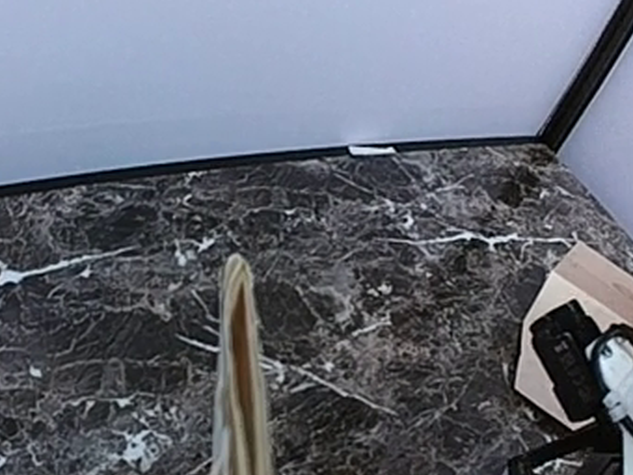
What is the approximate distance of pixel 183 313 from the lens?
1.499 feet

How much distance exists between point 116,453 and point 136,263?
6.32 inches

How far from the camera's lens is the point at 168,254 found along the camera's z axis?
19.42 inches

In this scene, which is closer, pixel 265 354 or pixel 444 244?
pixel 265 354

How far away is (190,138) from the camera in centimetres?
58.7

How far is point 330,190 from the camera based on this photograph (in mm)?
627

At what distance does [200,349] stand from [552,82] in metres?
0.670

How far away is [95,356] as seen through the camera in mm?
405

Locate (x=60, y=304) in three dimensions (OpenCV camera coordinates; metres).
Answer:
(-0.180, 0.046, 0.423)

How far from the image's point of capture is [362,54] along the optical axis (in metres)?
0.631

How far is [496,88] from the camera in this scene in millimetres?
800

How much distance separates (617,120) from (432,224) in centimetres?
43.5

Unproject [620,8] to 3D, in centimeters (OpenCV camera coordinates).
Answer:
(44.1, -32.8, 81.2)

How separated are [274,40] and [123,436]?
36.4 centimetres

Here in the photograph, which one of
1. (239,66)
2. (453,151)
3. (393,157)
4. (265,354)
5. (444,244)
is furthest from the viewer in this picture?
(453,151)

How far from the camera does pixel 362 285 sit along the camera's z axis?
54.4 cm

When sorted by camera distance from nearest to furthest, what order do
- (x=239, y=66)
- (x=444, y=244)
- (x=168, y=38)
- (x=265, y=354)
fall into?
(x=265, y=354) < (x=168, y=38) < (x=239, y=66) < (x=444, y=244)

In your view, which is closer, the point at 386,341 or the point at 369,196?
the point at 386,341

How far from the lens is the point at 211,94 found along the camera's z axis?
22.19 inches

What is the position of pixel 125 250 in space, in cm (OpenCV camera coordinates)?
(-14.7, 0.9, 48.0)

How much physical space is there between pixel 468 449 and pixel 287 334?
165 mm

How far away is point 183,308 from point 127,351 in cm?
5.9
